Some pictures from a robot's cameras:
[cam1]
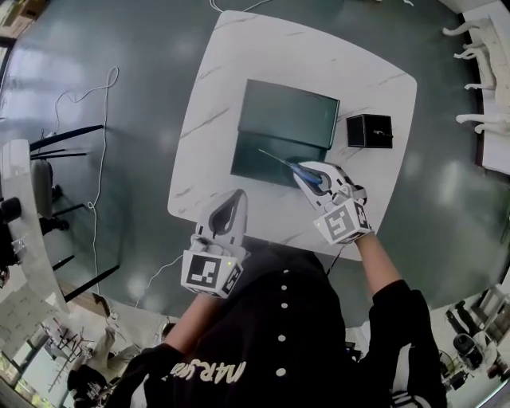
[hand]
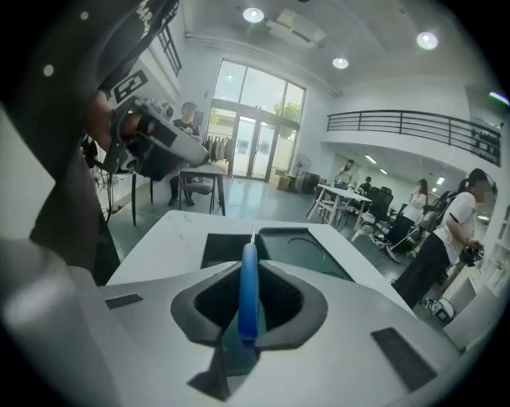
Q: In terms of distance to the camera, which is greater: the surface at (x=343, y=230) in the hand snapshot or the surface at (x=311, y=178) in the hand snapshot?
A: The surface at (x=311, y=178) in the hand snapshot.
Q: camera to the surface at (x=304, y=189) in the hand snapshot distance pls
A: 15.0 ft.
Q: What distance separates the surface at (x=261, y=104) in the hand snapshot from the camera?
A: 12.0 ft.
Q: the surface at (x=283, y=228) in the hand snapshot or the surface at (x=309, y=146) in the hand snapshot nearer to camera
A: The surface at (x=283, y=228) in the hand snapshot.
